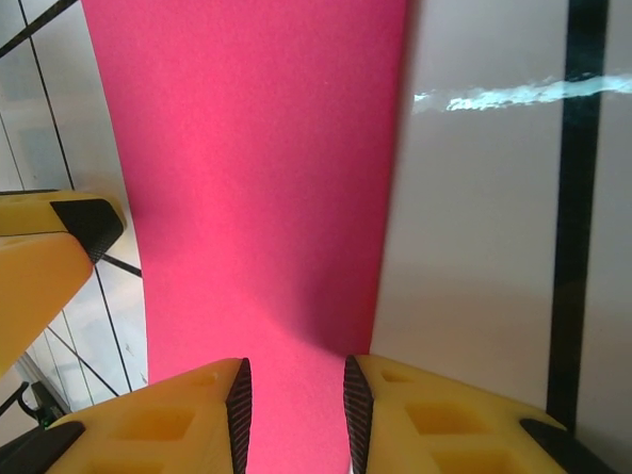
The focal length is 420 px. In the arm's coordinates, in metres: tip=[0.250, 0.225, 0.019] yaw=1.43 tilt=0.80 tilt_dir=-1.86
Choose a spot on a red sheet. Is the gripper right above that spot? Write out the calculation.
Red sheet: pixel (249, 74)
Where the gripper would land: (328, 358)
Gap right in the picture ≈ -0.021 m
Gap up in the picture ≈ 0.063 m
Picture right, in the arm's axes = (cos(yaw), sin(yaw)) = (cos(1.43), sin(1.43)) = (0.140, 0.990)
Picture up, in the arm's axes = (-sin(yaw), cos(yaw)) = (-0.990, 0.140)
Move = gap right × picture right + gap up × picture up = -0.021 × (0.140, 0.990) + 0.063 × (-0.990, 0.140) = (-0.065, -0.012) m
New position = tip + move = (0.250, 0.225) + (-0.065, -0.012) = (0.185, 0.213) m
Length of the move = √((-0.065)² + (-0.012)²) = 0.066 m
Lined up (within 0.02 m)? 0.066 ≥ 0.02, so no
